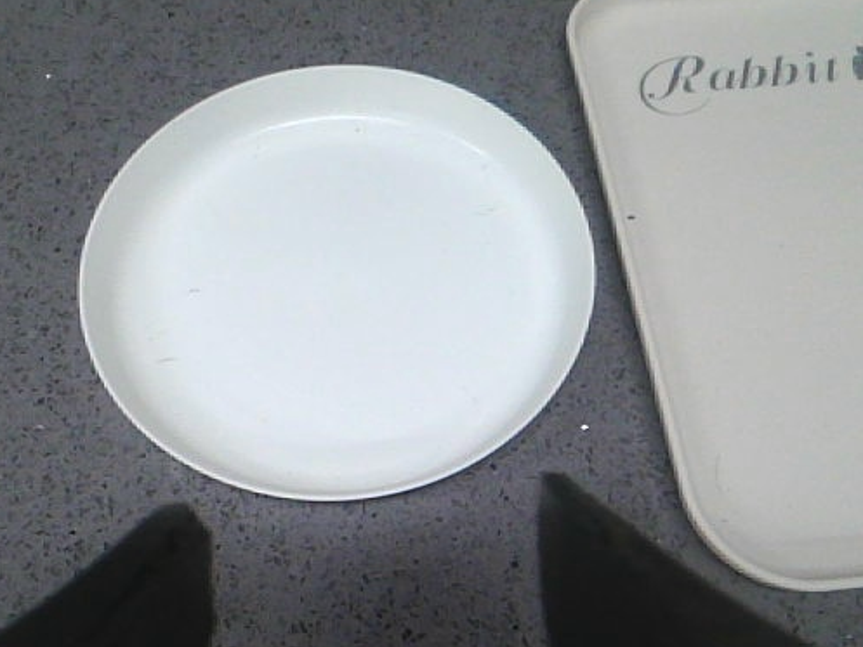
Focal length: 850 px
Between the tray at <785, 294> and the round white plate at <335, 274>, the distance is 0.166 m.
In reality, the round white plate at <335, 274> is 0.185 m wide.
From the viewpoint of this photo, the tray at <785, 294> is 0.315 m away.
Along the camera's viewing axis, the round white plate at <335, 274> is 0.328 m out.
